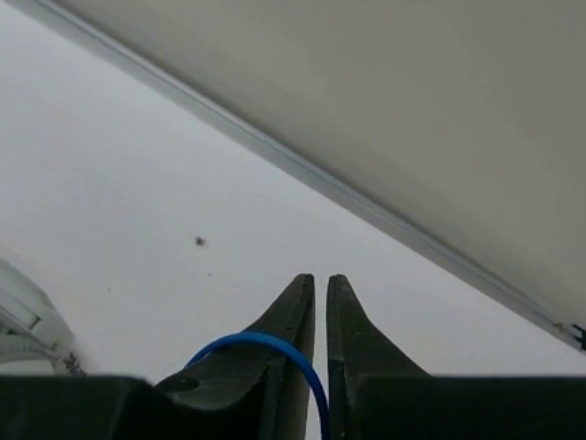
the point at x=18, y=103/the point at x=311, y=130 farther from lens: point at x=311, y=130
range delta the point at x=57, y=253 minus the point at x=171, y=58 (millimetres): -173
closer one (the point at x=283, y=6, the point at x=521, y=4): point at x=521, y=4
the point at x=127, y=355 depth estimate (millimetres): 477
